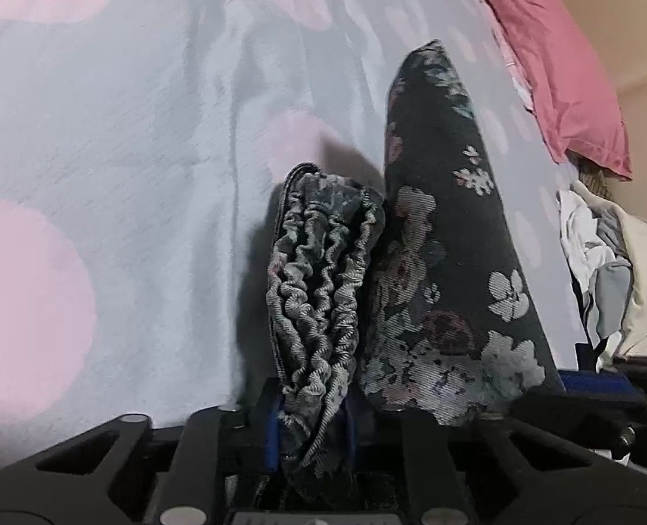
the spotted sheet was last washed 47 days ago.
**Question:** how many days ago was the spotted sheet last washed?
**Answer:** it was last washed 47 days ago.

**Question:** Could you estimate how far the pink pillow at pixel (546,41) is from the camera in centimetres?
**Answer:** Roughly 70.4 cm

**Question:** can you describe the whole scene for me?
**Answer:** a gripper at the bottom of the view is pinching a dark, flower-patterned cloth item above a light grey-blue sheet with pink spots. a pink pillow sits in the top right corner, and below it is a pile of white, grey and cream fabric.

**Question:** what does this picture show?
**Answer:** a black gripper is holding a dark floral piece of fabric with a gathered, ruffled part over a pale sheet with pink dots.

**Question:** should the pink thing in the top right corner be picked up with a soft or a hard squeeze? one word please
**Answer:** soft

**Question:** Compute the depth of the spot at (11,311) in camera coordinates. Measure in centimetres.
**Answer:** Roughly 10.6 cm

